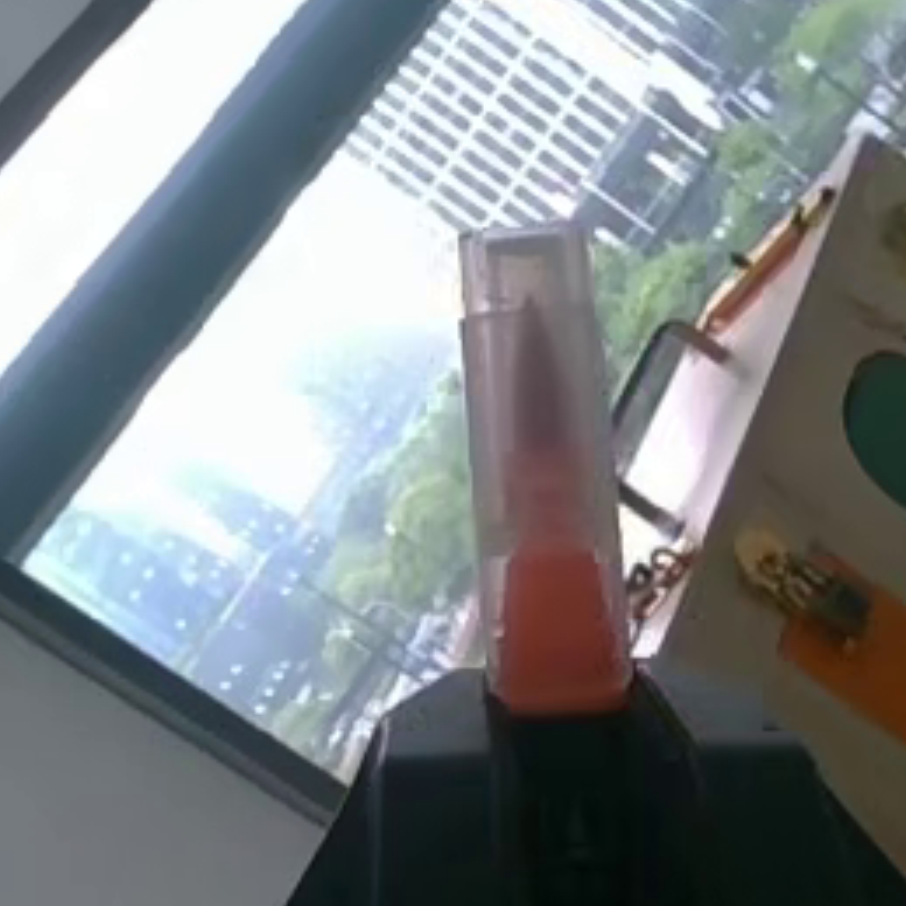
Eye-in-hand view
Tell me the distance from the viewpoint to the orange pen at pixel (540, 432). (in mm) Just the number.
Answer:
95
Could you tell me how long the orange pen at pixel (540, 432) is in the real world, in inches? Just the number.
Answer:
1.4
